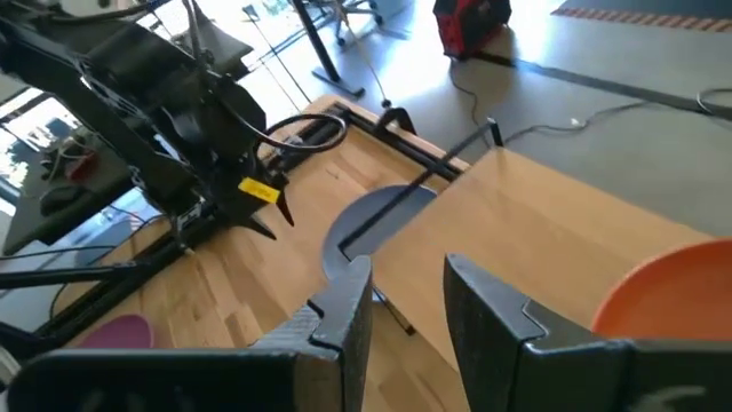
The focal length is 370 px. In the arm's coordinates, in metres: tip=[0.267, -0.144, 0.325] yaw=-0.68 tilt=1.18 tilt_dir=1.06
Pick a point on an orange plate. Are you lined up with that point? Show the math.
Orange plate: at (675, 299)
Spot straight below the gripper: below the image
Gap right in the image ≈ 0.114 m
Gap up in the image ≈ 0.047 m
Image right, in the arm's axes = (cos(yaw), sin(yaw)) = (cos(-0.68), sin(-0.68)) = (0.778, -0.629)
Image up, in the arm's axes = (-sin(yaw), cos(yaw)) = (0.629, 0.778)
Move = gap right * image right + gap up * image up = 0.114 * (0.778, -0.629) + 0.047 * (0.629, 0.778) = (0.118, -0.035) m
New position = tip + move = (0.267, -0.144) + (0.118, -0.035) = (0.385, -0.179) m
Distance to move = sqrt(0.118^2 + (-0.035)^2) = 0.123 m
Lined up (within 0.02 m)? 0.123 >= 0.02, so no
